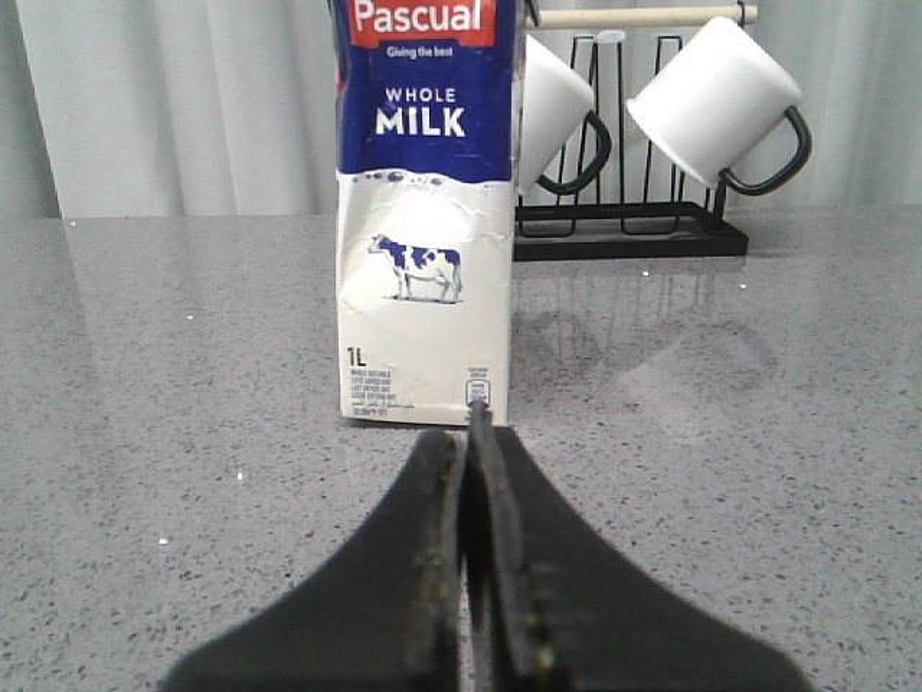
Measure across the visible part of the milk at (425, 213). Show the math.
Real size: about 7.1 cm
Endpoints: (337, 213), (513, 213)
Size in the image = 513 - 337 = 176 px
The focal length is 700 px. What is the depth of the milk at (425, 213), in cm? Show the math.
Depth = focal length * real size / size in the image = 700 * 7.1 / 176 = 28.2 cm
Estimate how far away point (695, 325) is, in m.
0.424
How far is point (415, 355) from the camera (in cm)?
29.9
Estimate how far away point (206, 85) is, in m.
0.682
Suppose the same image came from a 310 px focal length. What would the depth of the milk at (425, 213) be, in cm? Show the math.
Depth = focal length * real size / size in the image = 310 * 7.1 / 176 = 12.5 cm
